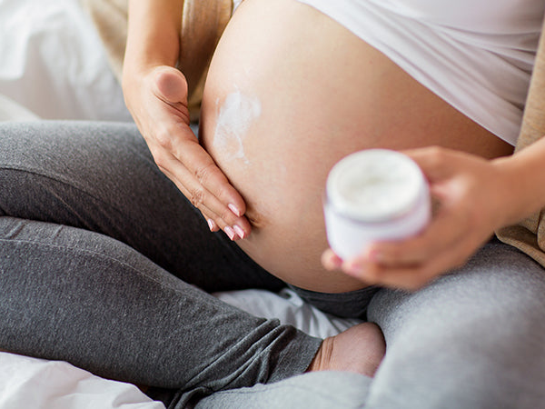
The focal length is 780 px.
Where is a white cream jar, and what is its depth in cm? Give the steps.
Pixel: (374, 200)
Opposite edges: (327, 233), (420, 169)
Size in pixels = √((420 − 327)² + (233 − 169)²) = 113 px
Real size ≈ 7.6 cm
Depth = focal length × real size / size in pixels = 780 × 7.6 / 113 = 52.5 cm
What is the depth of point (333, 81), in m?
0.713
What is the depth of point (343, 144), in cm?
71.2
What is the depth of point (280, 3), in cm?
75.8
